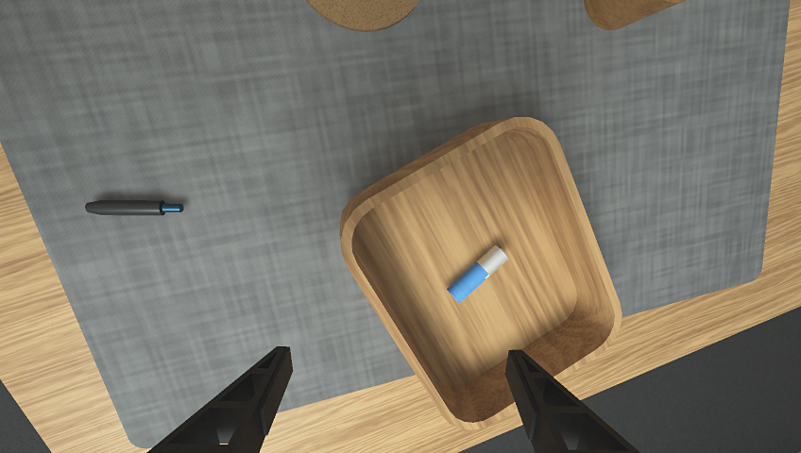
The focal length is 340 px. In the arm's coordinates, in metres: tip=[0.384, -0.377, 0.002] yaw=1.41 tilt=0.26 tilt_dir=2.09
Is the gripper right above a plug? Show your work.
Plug: at (132, 208)
Going straight down, the gripper lands at: (381, 306)
Error right in the image ≈ -0.145 m
Error up in the image ≈ 0.061 m
Image right, in the arm's axes = (cos(yaw), sin(yaw)) = (cos(1.41), sin(1.41)) = (0.160, 0.987)
Image up, in the arm's axes = (-sin(yaw), cos(yaw)) = (-0.987, 0.160)
Move = error right * image right + error up * image up = -0.145 * (0.160, 0.987) + 0.061 * (-0.987, 0.160) = (-0.083, -0.133) m
Target = tip + move = (0.384, -0.377) + (-0.083, -0.133) = (0.301, -0.510) m
Distance to move = sqrt((-0.083)^2 + (-0.133)^2) = 0.157 m
Lined up (within 0.02 m)? 0.157 >= 0.02, so no
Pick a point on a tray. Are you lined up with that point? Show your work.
Tray: at (454, 231)
Going straight down, the gripper lands at: (381, 306)
Error right in the image ≈ 0.061 m
Error up in the image ≈ 0.037 m
Image right, in the arm's axes = (cos(yaw), sin(yaw)) = (cos(1.41), sin(1.41)) = (0.160, 0.987)
Image up, in the arm's axes = (-sin(yaw), cos(yaw)) = (-0.987, 0.160)
Move = error right * image right + error up * image up = 0.061 * (0.160, 0.987) + 0.037 * (-0.987, 0.160) = (-0.027, 0.066) m
Target = tip + move = (0.384, -0.377) + (-0.027, 0.066) = (0.357, -0.311) m
Distance to move = sqrt((-0.027)^2 + 0.066^2) = 0.071 m
Lined up (within 0.02 m)? 0.071 >= 0.02, so no
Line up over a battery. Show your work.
Battery: at (477, 274)
Going straight down, the gripper lands at: (381, 306)
Error right in the image ≈ 0.076 m
Error up in the image ≈ 0.007 m
Image right, in the arm's axes = (cos(yaw), sin(yaw)) = (cos(1.41), sin(1.41)) = (0.160, 0.987)
Image up, in the arm's axes = (-sin(yaw), cos(yaw)) = (-0.987, 0.160)
Move = error right * image right + error up * image up = 0.076 * (0.160, 0.987) + 0.007 * (-0.987, 0.160) = (0.005, 0.076) m
Target = tip + move = (0.384, -0.377) + (0.005, 0.076) = (0.389, -0.301) m
Distance to move = sqrt(0.005^2 + 0.076^2) = 0.076 m
Already lined up (within 0.02 m)? 0.076 >= 0.02, so no
